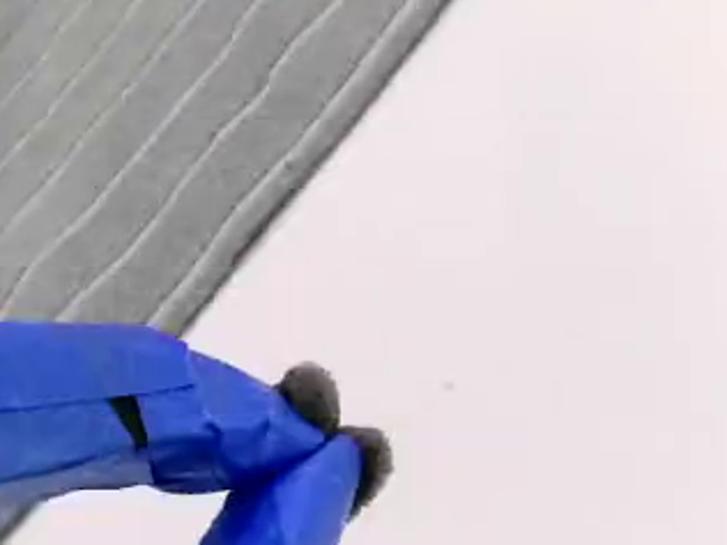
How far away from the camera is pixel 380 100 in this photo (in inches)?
8.87

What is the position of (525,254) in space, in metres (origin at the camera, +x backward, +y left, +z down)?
(-0.194, -0.030, -0.003)

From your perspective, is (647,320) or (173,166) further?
(173,166)

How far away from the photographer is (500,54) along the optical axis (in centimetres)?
21.4

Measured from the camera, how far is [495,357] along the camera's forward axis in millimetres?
188

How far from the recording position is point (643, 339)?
6.93 inches

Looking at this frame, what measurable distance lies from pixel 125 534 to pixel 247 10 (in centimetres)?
12.4

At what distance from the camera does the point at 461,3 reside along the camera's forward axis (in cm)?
22.4

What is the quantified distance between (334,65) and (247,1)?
0.04 metres

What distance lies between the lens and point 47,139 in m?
0.27

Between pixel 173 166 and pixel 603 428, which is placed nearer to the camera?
pixel 603 428

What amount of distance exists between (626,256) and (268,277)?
0.08 metres

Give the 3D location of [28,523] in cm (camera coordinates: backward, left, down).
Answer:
(-23.0, 7.3, 5.5)

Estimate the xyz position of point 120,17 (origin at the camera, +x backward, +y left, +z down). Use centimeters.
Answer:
(-27.5, 6.1, -6.5)

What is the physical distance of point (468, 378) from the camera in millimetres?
189

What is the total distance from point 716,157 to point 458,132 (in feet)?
0.17

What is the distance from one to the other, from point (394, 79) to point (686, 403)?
9.7 cm

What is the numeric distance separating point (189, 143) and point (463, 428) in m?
0.10

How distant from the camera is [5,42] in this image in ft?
0.97

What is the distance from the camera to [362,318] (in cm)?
20.5
